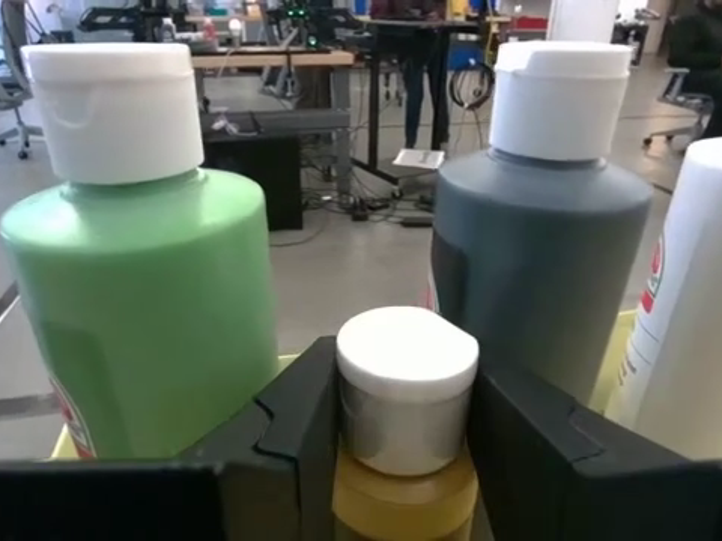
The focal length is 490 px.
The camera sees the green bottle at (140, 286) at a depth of 84 millimeters.
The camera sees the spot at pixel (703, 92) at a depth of 3543 millimeters.
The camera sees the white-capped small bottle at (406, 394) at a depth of 84 millimeters.
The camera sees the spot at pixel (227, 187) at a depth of 99 millimeters.
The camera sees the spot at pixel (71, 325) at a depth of 89 millimeters.
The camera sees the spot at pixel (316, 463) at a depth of 75 millimeters.
